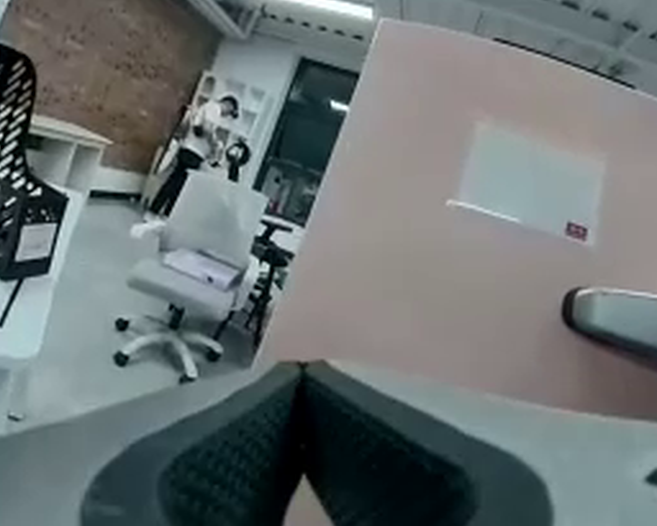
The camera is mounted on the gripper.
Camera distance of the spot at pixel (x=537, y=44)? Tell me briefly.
Around 10 feet.
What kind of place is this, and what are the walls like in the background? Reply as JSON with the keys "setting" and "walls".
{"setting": "indoor office or workshop", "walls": ["brown brick", "white"]}
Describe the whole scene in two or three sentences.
A dark gripper with its two fingers together points toward a large pale pink panel that has a whitish rectangle and a rounded metallic piece on it. To the left, a light grey office chair on wheels has something flat lying on its seat, and a black perforated object stands on a white surface at the edge. Further back, a person in a white top and dark trousers stands near white shelving, beside a brick wall.
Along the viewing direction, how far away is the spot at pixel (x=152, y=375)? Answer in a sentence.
Its depth is about 6 feet.
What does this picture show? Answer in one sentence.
It shows a gripper's view of a large pale pink panel in an indoor workspace, with an office chair and a standing person in the background.
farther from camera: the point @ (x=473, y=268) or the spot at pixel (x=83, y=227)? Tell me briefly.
The spot at pixel (x=83, y=227).
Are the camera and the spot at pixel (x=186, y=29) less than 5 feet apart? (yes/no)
no
